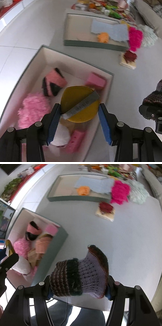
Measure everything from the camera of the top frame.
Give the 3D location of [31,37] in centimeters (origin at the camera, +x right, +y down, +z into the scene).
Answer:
(-65.5, -58.2, 107.4)

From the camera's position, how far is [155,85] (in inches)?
14.49

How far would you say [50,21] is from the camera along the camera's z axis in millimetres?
1228

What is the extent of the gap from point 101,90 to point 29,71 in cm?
20.2

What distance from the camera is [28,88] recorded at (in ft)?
0.852

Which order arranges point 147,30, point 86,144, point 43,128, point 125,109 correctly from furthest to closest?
point 147,30 > point 125,109 > point 86,144 > point 43,128

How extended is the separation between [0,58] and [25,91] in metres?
1.135

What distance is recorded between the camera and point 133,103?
0.319 metres

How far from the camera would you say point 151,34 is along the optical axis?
373 mm

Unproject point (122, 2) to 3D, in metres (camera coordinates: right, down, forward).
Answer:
(0.531, -0.994, 0.847)

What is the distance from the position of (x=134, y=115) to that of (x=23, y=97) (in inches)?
14.81

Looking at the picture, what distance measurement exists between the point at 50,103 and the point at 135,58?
0.354m

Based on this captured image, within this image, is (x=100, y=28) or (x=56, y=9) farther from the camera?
(x=56, y=9)

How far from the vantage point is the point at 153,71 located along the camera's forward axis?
400 mm

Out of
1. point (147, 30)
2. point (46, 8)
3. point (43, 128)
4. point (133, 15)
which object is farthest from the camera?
point (46, 8)

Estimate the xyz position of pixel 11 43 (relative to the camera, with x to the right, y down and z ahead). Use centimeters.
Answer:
(-94.1, -50.8, 100.1)

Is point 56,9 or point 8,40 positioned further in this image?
point 56,9

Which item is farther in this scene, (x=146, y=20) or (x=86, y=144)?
(x=146, y=20)

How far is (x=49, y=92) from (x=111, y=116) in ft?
0.675

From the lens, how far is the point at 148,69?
1.305ft

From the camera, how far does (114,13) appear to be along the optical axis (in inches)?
28.26

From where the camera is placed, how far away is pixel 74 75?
0.326 metres

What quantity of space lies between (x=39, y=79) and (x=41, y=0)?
236.6cm
